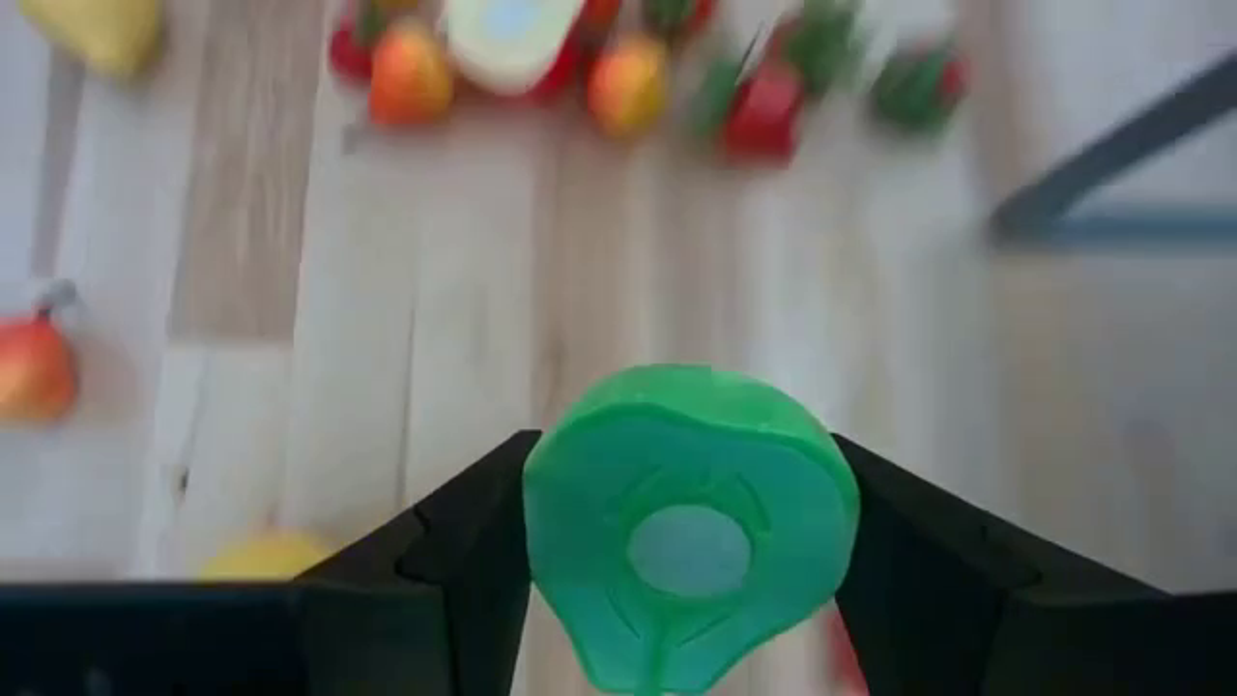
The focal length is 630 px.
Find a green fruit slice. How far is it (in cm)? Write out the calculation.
Position in the image: (690, 522)
Edge pixels: (553, 608), (815, 418)
Apparent size = √((815 - 553)² + (608 - 418)²) = 324 px
Physical size ≈ 4.6 cm
Distance from the camera = focal length × physical size / apparent size = 630 × 4.6 / 324 = 8.9 cm
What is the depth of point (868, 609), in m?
0.081
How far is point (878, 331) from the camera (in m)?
0.237
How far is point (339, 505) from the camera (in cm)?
21.7
